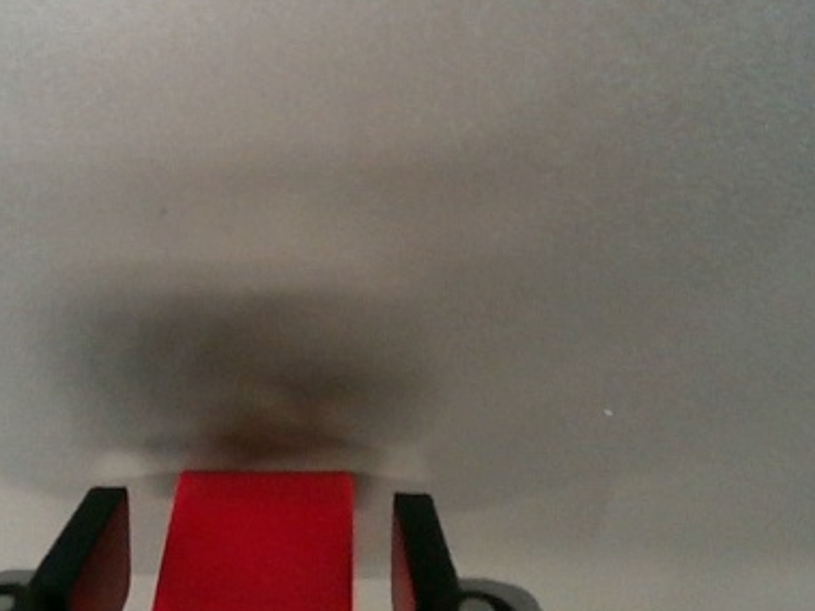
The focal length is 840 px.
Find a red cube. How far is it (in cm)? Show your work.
Location: (259, 594)
Endpoints: (151, 600), (355, 600)
Apparent span = 355 - 151 = 204 px
Actual span ≈ 3.3 cm
Distance from the camera = focal length · actual span / apparent span = 840 · 3.3 / 204 = 13.6 cm
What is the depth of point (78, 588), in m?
0.127
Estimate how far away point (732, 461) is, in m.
0.146
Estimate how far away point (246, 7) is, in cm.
10.2
